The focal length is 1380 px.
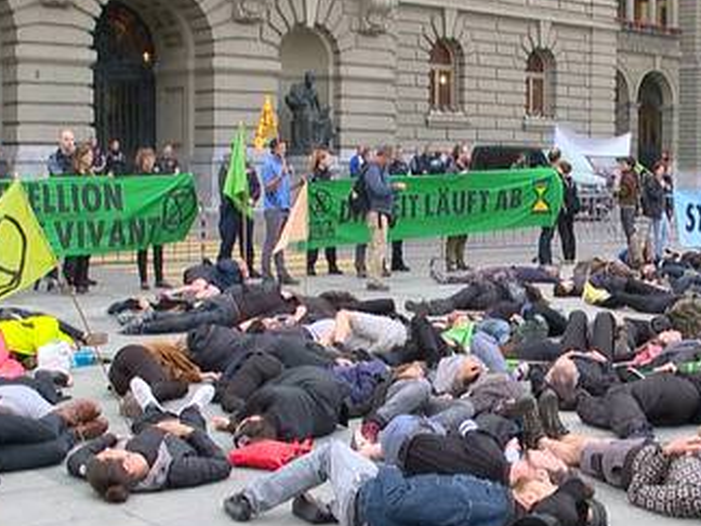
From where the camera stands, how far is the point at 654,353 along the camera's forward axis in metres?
11.9

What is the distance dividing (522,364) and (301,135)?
26649 millimetres

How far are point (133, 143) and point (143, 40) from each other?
278cm

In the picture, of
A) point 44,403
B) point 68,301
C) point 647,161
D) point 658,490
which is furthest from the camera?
point 647,161

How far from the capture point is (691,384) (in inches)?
389

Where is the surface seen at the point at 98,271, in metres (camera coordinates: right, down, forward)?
(-3.89, 0.14, 21.99)

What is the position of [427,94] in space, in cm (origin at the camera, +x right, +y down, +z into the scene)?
(241, -529, 4329)

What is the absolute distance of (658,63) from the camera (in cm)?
6127

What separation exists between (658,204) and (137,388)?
16.2 meters

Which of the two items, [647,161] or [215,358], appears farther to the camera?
[647,161]

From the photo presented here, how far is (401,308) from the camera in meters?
17.3

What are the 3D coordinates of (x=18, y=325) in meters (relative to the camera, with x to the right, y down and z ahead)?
(-3.00, 0.57, 12.93)

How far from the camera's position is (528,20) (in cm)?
4583

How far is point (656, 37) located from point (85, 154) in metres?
45.5

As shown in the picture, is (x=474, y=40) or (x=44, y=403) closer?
(x=44, y=403)

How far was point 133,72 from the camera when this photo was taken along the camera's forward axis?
37656mm

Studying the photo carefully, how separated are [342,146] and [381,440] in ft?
103

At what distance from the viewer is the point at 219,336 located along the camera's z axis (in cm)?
1214

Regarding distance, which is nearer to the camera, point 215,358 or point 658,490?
point 658,490

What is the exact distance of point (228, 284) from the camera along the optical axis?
16.7 m

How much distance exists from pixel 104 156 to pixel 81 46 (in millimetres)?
3659

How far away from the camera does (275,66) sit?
3751cm

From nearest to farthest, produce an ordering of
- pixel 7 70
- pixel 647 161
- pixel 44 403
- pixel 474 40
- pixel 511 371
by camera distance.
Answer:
pixel 44 403 → pixel 511 371 → pixel 7 70 → pixel 474 40 → pixel 647 161
